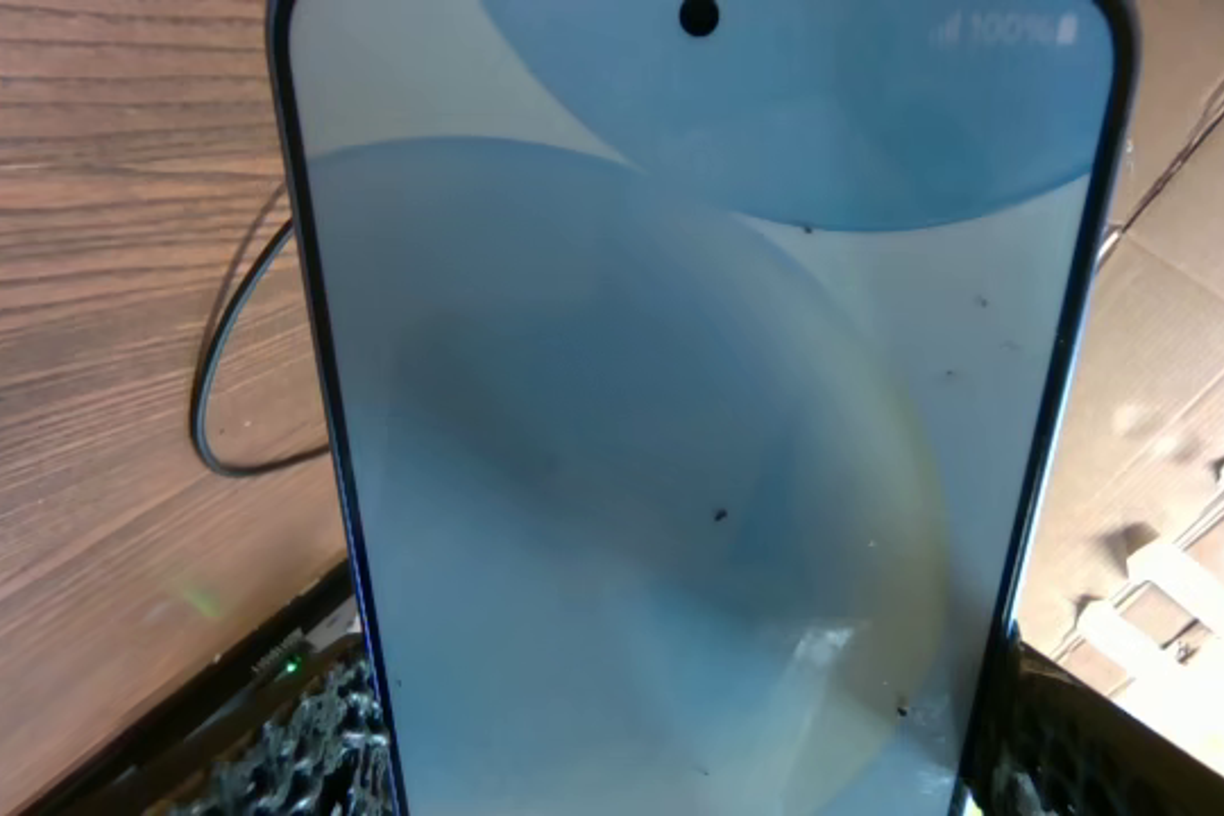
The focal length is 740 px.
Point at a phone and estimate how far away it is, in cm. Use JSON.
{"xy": [699, 225], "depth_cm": 6.8}
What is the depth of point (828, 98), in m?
0.064
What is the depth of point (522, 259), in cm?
7.0
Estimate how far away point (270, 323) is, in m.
0.320
